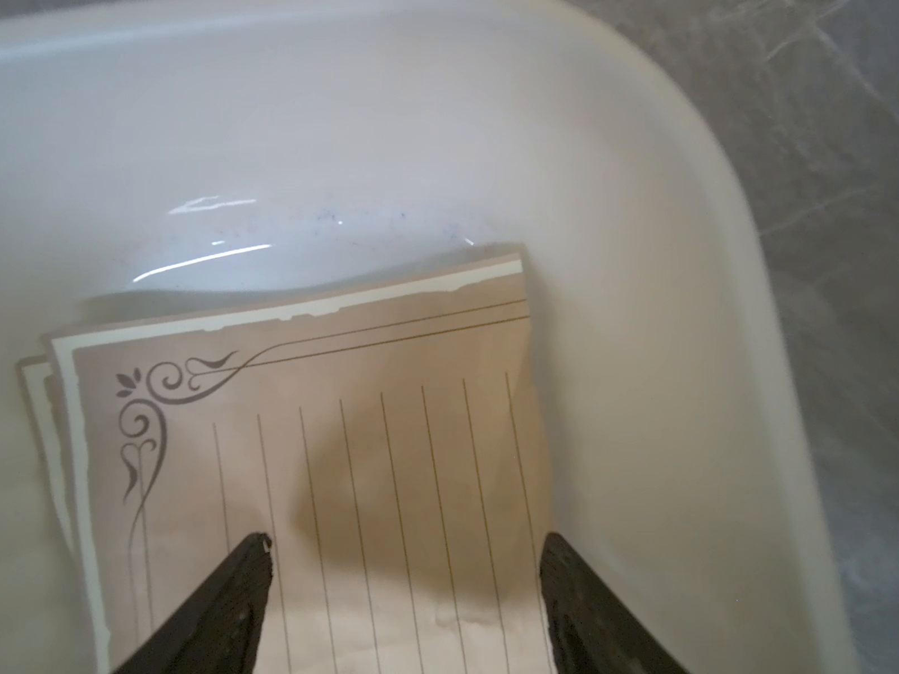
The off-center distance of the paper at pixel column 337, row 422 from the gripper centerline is 1.9cm to the left.
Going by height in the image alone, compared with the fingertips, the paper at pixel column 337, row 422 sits higher.
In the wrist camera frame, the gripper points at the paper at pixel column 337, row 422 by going up.
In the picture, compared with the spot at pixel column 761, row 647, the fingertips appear higher.
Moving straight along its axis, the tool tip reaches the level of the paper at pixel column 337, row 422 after 3.3cm.
